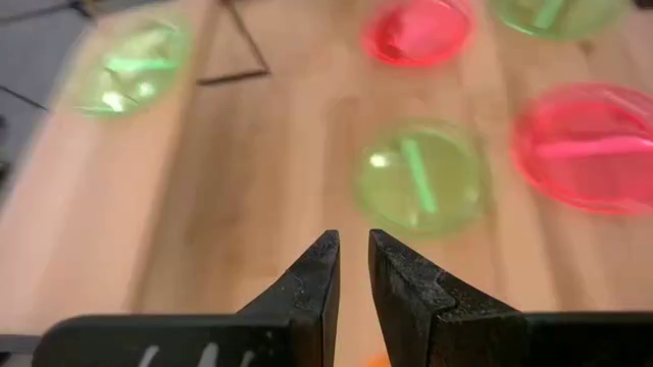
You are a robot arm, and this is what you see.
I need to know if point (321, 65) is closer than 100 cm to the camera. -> Yes.
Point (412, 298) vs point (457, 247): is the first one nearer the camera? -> Yes.
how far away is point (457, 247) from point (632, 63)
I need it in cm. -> Roughly 30.7 cm.
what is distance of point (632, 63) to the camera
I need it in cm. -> Roughly 38.7 cm.
